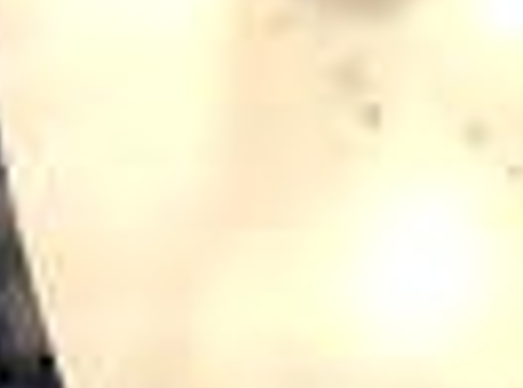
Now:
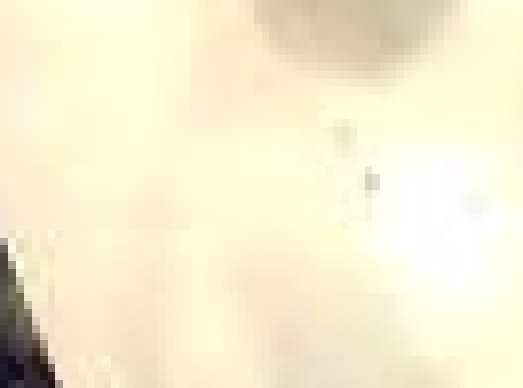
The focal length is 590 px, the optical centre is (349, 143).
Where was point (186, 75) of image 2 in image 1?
[206, 25]
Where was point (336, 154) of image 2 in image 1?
[340, 103]
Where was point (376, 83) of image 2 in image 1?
[382, 35]
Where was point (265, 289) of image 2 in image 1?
[264, 234]
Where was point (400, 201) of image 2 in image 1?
[400, 145]
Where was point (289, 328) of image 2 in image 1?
[284, 275]
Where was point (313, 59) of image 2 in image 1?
[326, 9]
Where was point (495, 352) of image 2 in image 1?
[487, 301]
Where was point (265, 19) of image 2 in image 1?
out of view
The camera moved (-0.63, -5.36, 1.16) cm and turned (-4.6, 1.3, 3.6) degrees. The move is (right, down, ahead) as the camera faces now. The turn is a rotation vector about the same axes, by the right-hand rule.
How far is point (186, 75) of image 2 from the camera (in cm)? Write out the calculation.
Match in image 1: (206, 25)
Lens distortion: small
With the camera's turn undone = (206, 25) rotated by (4.6, -1.3, -3.6) degrees = (180, -16)
Parallax in y = -16 − 75 = -91 px
Pixels from centre = -16 − 143 = -159 px
Depth = (focal length × move down − pixels from centre × move ahead) / parallax = (590 × (-5.36) − (-159) × 1.16) / (-91) = (-3162.4 − (-184.44)) / (-91) = -2977.96 / (-91) = 32.7 cm
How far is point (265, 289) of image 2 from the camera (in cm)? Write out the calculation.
Match in image 1: (264, 234)
Lens distortion: small
With the camera's turn undone = (264, 234) rotated by (4.6, -1.3, -3.6) degrees = (256, 192)
Parallax in y = 192 − 289 = -97 px
Pixels from centre = 192 − 143 = 49 px
Depth = (focal length × move down − pixels from centre × move ahead) / parallax = (590 × (-5.36) − 49 × 1.16) / (-97) = (-3162.4 − 56.84) / (-97) = -3219.24 / (-97) = 33.2 cm
